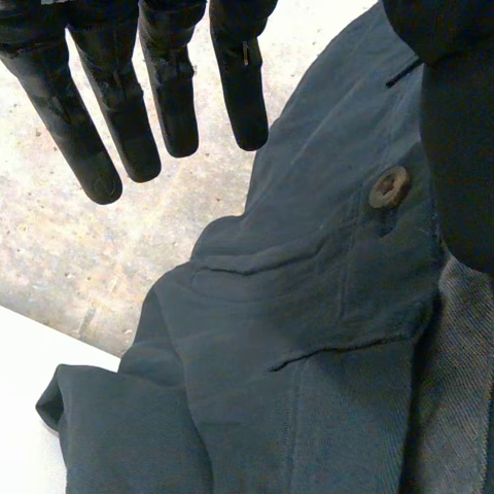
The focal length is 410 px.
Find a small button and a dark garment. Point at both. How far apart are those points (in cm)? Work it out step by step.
Small button: pixel (391, 185), depth ≈ 15.3 cm
Dark garment: pixel (297, 362), depth ≈ 13.1 cm
Offset across the image ≈ 7.2 cm
Depth offset = 15.3 − 13.1 = 2.2 cm
Straight-line distance = √(offset across the image² + depth offset²) = √(7.2² + 2.2²) = 7.5 cm
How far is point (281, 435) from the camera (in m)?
0.12
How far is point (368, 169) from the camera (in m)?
0.19
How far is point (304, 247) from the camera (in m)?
0.19
